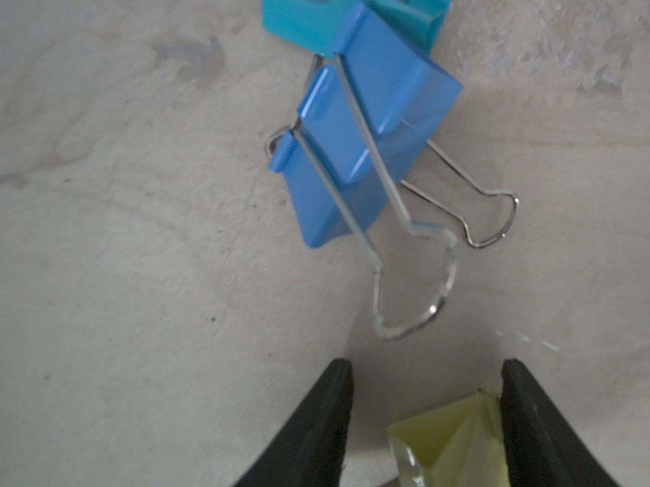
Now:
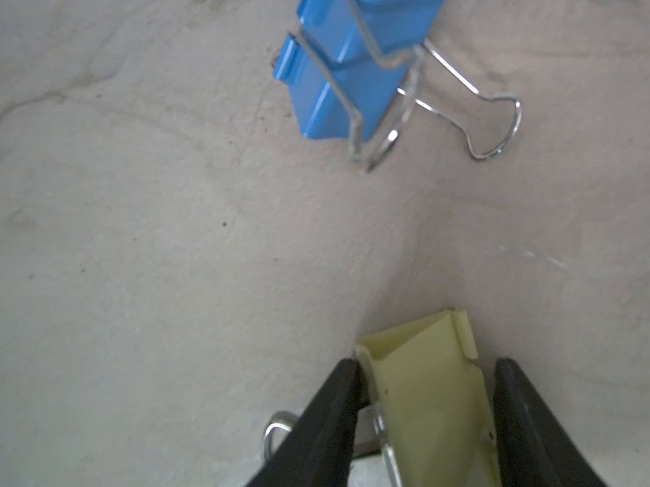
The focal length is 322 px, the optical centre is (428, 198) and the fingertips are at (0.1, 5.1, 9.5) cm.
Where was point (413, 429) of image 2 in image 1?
out of view
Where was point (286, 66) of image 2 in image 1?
[281, 159]
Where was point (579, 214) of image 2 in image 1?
[570, 298]
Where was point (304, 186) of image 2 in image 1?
[300, 276]
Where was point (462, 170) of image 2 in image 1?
[460, 257]
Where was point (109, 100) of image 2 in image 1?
[79, 185]
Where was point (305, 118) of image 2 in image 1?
[306, 227]
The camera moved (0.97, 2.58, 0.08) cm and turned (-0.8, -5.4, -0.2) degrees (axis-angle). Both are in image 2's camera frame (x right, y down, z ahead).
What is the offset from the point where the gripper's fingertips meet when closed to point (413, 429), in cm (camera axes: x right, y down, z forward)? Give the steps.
Same point in image 1: out of view, so can't triangulate
Depth ≈ 8.1 cm
Right of the camera ≈ -0.4 cm
Down from the camera ≈ 5.4 cm
Offset = (right, down, depth) - fingertips = (-0.4, 5.4, 8.1) - (0.1, 5.1, 9.5) = (-0.5, 0.3, -1.4) cm
Between the fingers? yes
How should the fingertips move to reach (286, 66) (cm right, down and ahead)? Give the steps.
Same point in image 1: (281, 159)
Lens distortion: small
Without the rotation = (281, 159) rotated by (0.8, 5.4, 0.2) degrees = (316, 156)
Shift in y = 156 - 66 = 90 px
Pixels from centre = 156 - 198 = -42 px
Depth = (focal length × move down - pixels from centre × move ahead) / shift = (322 × 2.58 - (-42) × 0.08) / 90 = (830.76 - (-3.36)) / 90 = 834.12 / 90 = 9.3 cm
Right of the camera ≈ -4.1 cm
Down from the camera ≈ -3.6 cm
Offset = (right, down, depth) - fingertips = (-4.1, -3.6, 9.3) - (0.1, 5.1, 9.5) = (-4.2, -8.7, -0.2) cm
Between the fingers? no
